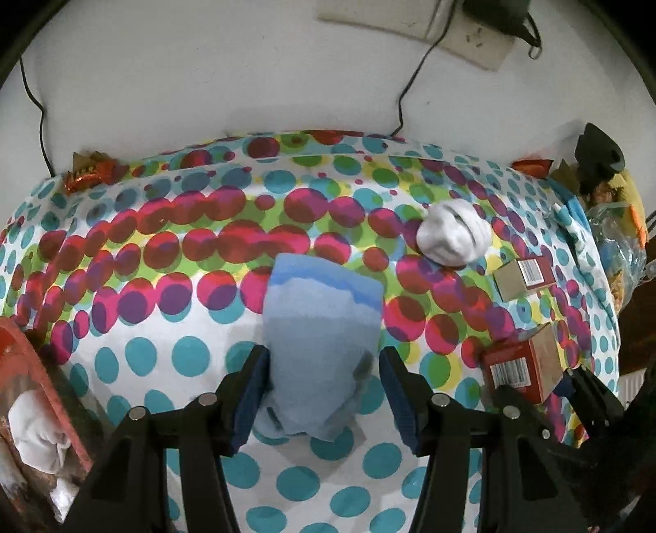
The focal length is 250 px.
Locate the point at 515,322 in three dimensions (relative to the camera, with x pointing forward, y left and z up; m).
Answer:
(0.166, -0.161, -0.033)

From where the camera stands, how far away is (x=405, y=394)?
0.264ft

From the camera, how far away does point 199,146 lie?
0.598 ft

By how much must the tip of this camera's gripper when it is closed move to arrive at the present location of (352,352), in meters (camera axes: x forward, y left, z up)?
(-0.012, -0.014, 0.001)

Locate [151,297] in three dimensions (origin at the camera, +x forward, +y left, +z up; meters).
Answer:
(0.134, 0.109, -0.009)

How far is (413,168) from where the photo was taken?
0.681ft

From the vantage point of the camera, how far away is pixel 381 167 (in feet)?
0.658

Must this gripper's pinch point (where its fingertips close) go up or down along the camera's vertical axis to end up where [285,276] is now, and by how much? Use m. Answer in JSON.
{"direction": "up", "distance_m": 0.038}

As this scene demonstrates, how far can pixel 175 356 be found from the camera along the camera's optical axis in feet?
0.408

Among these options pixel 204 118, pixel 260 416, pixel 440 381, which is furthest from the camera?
pixel 204 118

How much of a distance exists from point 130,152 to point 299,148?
17.0 cm

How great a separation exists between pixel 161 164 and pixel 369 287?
205 mm

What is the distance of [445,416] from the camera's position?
0.066 metres

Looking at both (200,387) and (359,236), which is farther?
(359,236)

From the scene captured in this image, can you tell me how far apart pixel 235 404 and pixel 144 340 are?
0.311ft

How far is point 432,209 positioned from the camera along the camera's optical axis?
0.531 ft

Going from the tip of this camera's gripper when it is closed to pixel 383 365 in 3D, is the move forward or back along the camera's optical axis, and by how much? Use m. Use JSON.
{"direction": "back", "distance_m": 0.020}

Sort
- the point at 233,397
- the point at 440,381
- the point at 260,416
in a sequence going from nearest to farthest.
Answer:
1. the point at 233,397
2. the point at 260,416
3. the point at 440,381

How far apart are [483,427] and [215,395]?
0.308 feet

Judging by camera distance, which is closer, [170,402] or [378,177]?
[170,402]

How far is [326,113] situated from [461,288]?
7.32 inches

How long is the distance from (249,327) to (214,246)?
0.193 feet

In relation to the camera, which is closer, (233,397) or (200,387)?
(233,397)

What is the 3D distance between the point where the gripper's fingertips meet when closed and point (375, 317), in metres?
0.033

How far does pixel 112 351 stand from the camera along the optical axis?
0.116 meters

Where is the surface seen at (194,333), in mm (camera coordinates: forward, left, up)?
(131, 75, -29)

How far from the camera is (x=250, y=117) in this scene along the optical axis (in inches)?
7.00
